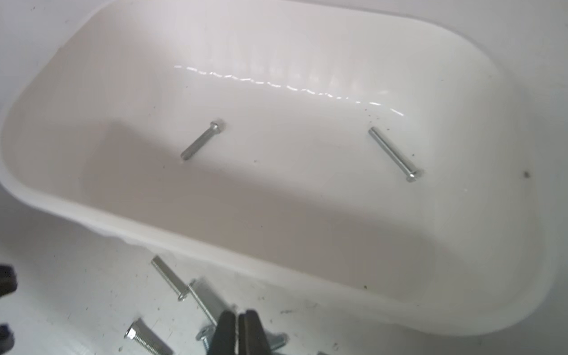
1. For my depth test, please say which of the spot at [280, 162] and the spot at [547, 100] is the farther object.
spot at [547, 100]
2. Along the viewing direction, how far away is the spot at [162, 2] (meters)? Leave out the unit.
0.190
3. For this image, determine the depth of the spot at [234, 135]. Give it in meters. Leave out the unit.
0.226
